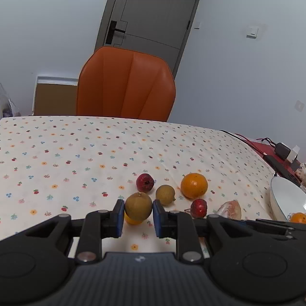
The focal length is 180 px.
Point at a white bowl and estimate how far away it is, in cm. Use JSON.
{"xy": [287, 200], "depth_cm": 30.5}
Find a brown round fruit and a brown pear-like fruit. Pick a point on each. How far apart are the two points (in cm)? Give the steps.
Brown round fruit: at (165, 194), depth ≈ 22.7 cm
Brown pear-like fruit: at (138, 206), depth ≈ 14.3 cm
Offset across the image ≈ 3.5 cm
Depth offset = 22.7 − 14.3 = 8.4 cm
Distance = √(offset across the image² + depth offset²) = √(3.5² + 8.4²) = 9.1 cm
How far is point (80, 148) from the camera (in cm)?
29.0
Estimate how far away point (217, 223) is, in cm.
8.9
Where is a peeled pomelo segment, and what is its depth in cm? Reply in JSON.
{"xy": [230, 210], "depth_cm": 22.6}
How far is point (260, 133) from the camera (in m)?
0.928
